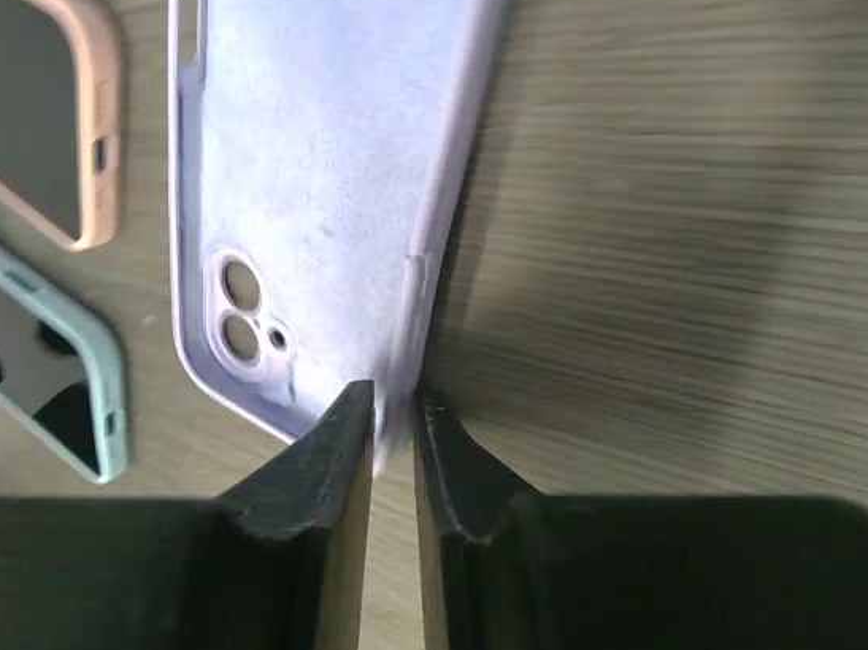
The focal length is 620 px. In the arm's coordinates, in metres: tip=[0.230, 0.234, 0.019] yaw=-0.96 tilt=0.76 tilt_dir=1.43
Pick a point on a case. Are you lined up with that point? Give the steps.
Case: at (327, 97)
Where the gripper would land if lowered straight down: (390, 405)
Offset right in the picture ≈ -0.019 m
Offset up in the picture ≈ 0.069 m
Picture right, in the arm's axes = (cos(yaw), sin(yaw)) = (cos(-0.96), sin(-0.96)) = (0.574, -0.819)
Picture up, in the arm's axes = (-sin(yaw), cos(yaw)) = (0.819, 0.574)
Move = offset right · picture right + offset up · picture up = -0.019 · (0.574, -0.819) + 0.069 · (0.819, 0.574) = (0.046, 0.055) m
Target = tip + move = (0.230, 0.234) + (0.046, 0.055) = (0.276, 0.289) m
Distance to move = √(0.046² + 0.055²) = 0.072 m
Lined up (within 0.02 m)? 0.072 ≥ 0.02, so no
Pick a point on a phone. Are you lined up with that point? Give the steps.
Phone: at (7, 65)
Where the gripper would land if lowered straight down: (390, 405)
Offset right in the picture ≈ -0.137 m
Offset up in the picture ≈ 0.076 m
Picture right, in the arm's axes = (cos(yaw), sin(yaw)) = (cos(-0.96), sin(-0.96)) = (0.574, -0.819)
Picture up, in the arm's axes = (-sin(yaw), cos(yaw)) = (0.819, 0.574)
Move = offset right · picture right + offset up · picture up = -0.137 · (0.574, -0.819) + 0.076 · (0.819, 0.574) = (-0.016, 0.156) m
Target = tip + move = (0.230, 0.234) + (-0.016, 0.156) = (0.214, 0.390) m
Distance to move = √((-0.016)² + 0.156²) = 0.157 m
Lined up (within 0.02 m)? 0.157 ≥ 0.02, so no
